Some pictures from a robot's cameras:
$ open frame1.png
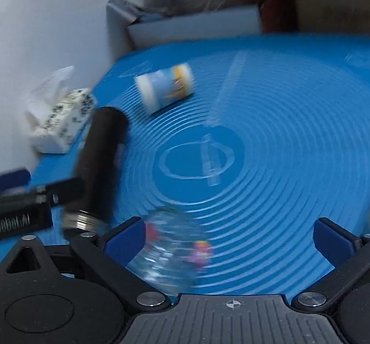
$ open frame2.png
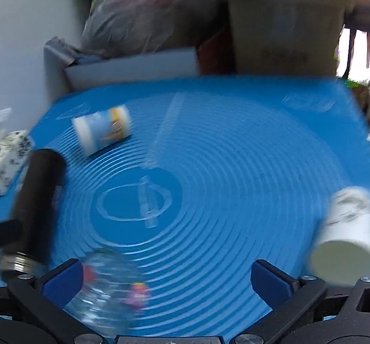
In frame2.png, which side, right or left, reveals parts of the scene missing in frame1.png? right
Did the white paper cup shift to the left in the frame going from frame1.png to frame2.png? yes
